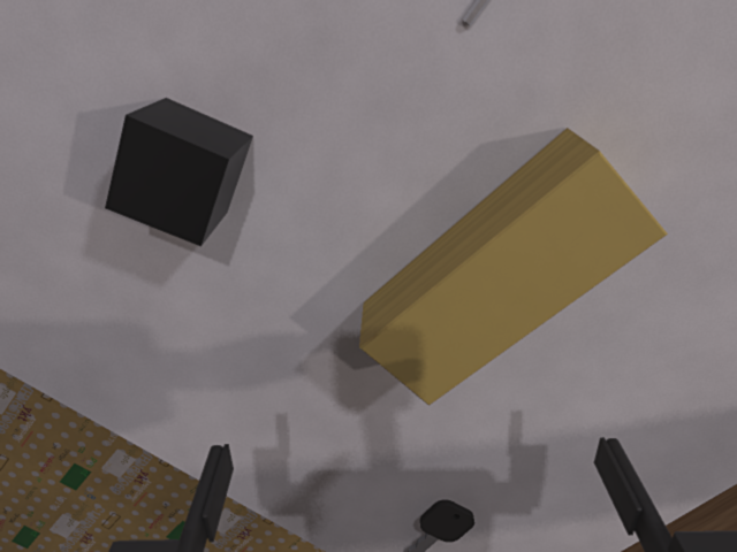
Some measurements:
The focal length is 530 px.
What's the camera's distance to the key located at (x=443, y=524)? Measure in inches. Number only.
11.0
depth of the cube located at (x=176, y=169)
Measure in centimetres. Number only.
16.6
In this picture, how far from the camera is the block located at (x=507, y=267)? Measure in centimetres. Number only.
17.6
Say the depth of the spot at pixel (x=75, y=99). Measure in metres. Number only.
0.189
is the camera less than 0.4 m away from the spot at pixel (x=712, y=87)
Yes
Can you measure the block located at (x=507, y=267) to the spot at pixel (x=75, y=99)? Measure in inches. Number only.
6.4
